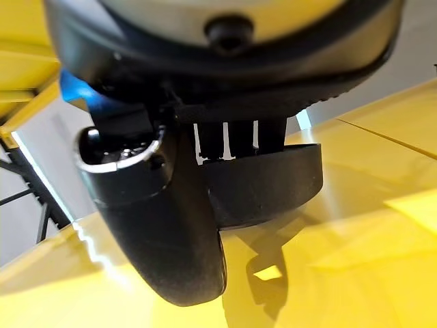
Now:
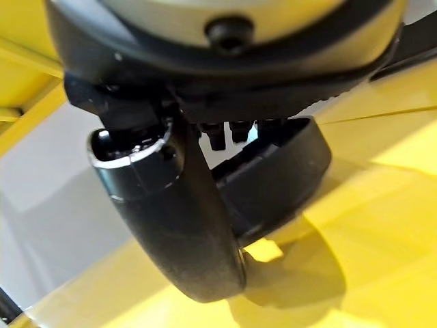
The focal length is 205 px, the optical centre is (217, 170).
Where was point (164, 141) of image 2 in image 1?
moved
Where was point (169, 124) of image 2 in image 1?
on the gripper
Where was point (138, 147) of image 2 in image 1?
moved
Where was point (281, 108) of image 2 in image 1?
on the gripper
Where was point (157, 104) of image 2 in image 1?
on the gripper
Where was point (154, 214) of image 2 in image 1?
on the gripper
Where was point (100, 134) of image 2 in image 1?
on the gripper
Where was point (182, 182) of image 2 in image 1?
on the gripper
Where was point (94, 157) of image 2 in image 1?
on the gripper
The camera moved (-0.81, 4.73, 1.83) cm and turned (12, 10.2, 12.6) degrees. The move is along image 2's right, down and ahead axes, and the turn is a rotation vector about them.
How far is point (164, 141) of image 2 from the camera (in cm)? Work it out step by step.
Same point in image 1: it moved, so can't triangulate
Estimated depth ~ 5.7 cm
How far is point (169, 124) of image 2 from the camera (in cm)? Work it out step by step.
Same point in image 1: it moves with the camera, so can't triangulate
Estimated depth ~ 5.9 cm
